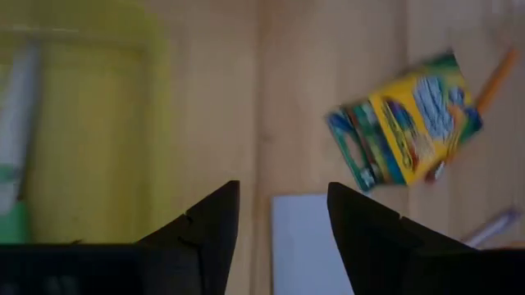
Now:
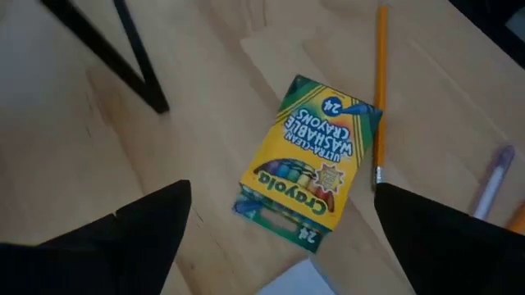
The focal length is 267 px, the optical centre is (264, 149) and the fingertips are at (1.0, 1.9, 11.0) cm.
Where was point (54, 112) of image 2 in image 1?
out of view
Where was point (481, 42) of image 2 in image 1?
out of view
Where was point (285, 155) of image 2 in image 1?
[406, 105]
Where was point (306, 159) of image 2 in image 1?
[416, 120]
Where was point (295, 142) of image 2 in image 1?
[416, 100]
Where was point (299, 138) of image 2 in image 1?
[420, 100]
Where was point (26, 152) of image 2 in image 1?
out of view
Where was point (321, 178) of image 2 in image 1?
[418, 142]
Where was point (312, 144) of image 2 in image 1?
[426, 112]
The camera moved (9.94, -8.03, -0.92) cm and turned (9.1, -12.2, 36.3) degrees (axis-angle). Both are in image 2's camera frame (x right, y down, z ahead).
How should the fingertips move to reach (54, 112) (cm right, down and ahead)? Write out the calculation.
Match in image 1: out of view, so can't triangulate
Depth by eye ≈ 24.5 cm
Right of the camera ≈ -19.6 cm
Down from the camera ≈ -3.5 cm
From the fingertips = (right, down, depth) − fingertips = (-19.6, -3.5, 24.5) − (1.0, 1.9, 11.0) = (-20.6, -5.4, 13.5) cm
Would the fingertips close on that exact spot? no
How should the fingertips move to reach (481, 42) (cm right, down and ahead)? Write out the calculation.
Match in image 1: out of view, so can't triangulate
Depth by eye ≈ 24.5 cm
Right of the camera ≈ 20.3 cm
Down from the camera ≈ -10.1 cm
From the fingertips = (right, down, depth) − fingertips = (20.3, -10.1, 24.5) − (1.0, 1.9, 11.0) = (19.3, -12.0, 13.5) cm
Would the fingertips close on that exact spot? no
